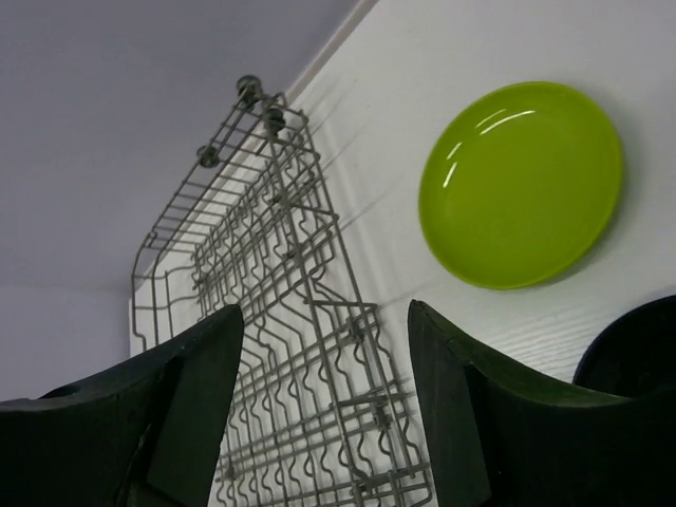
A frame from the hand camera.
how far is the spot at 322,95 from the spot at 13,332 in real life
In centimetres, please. 81.1 centimetres
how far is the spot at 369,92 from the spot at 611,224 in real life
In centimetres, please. 27.9 centimetres
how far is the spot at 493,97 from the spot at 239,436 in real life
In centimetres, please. 50.3 centimetres
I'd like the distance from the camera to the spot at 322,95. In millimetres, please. 507 millimetres
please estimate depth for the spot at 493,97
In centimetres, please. 31.6 centimetres
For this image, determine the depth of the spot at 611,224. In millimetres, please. 260 millimetres
